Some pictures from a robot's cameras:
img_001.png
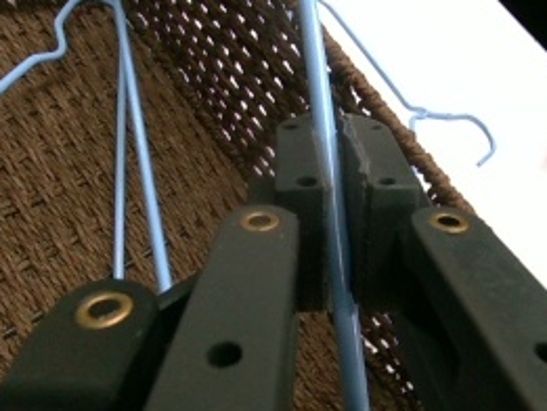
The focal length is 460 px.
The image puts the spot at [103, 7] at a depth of 12 inches.
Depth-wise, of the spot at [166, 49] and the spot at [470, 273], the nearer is the spot at [470, 273].
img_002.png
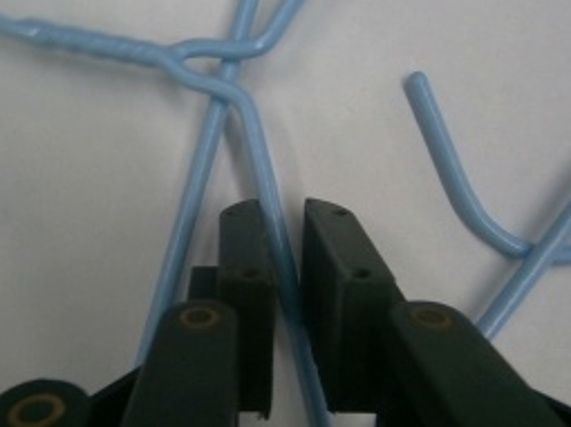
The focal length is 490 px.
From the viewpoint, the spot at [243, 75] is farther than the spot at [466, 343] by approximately 2 inches.
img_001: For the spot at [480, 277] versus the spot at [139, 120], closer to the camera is the spot at [480, 277].
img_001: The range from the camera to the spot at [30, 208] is 9 inches.
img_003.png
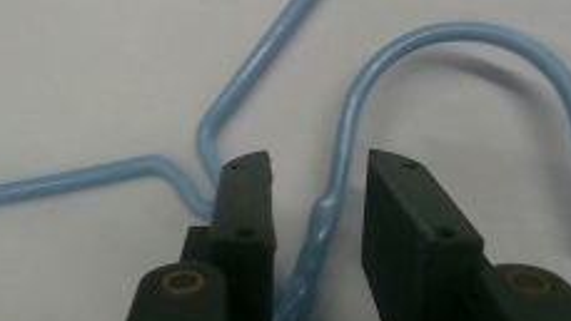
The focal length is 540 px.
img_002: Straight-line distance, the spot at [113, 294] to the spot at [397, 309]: 3 inches.
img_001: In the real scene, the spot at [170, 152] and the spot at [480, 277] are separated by 9 inches, point to point.
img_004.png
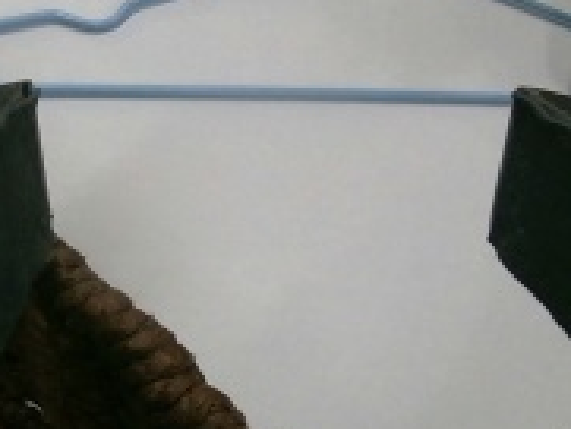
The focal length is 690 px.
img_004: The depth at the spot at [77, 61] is 11 inches.
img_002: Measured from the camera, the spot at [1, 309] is 4 inches away.
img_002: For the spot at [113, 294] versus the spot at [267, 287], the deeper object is the spot at [113, 294].
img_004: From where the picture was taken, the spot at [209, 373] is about 9 inches away.
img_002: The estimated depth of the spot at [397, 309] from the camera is 3 inches.
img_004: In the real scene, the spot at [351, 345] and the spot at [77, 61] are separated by 6 inches, point to point.
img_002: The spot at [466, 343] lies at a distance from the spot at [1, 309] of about 4 inches.
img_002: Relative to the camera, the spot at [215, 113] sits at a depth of 4 inches.
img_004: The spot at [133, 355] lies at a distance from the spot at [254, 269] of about 6 inches.
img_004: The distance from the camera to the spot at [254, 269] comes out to 10 inches.
